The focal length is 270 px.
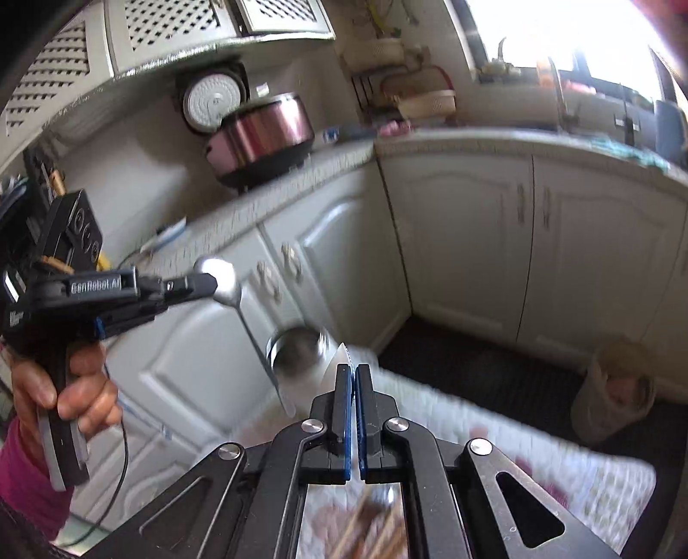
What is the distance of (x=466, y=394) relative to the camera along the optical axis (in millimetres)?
808

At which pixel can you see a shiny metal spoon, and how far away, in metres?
(224, 280), 0.197 metres

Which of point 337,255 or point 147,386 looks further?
point 337,255

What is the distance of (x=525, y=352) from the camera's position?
2.659ft

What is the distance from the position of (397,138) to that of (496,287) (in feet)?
1.77

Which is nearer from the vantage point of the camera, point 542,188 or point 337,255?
point 542,188

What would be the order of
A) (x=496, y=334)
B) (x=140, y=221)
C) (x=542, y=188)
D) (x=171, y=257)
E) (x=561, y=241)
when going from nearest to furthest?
(x=171, y=257) < (x=542, y=188) < (x=561, y=241) < (x=140, y=221) < (x=496, y=334)

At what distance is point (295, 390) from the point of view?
0.31 metres

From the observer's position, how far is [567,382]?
664 millimetres

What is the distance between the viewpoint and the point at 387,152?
2.153 ft

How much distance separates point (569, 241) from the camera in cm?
47.8

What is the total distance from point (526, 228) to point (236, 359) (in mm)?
783

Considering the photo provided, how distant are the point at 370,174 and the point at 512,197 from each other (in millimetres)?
407

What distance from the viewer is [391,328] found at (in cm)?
103.0

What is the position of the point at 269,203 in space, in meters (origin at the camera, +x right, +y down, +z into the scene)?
(-0.155, -0.205, 0.492)

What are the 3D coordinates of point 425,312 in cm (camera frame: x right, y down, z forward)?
(32.8, 3.0, 105.8)

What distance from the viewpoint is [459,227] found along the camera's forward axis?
27.72 inches

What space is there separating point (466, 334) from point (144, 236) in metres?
1.23
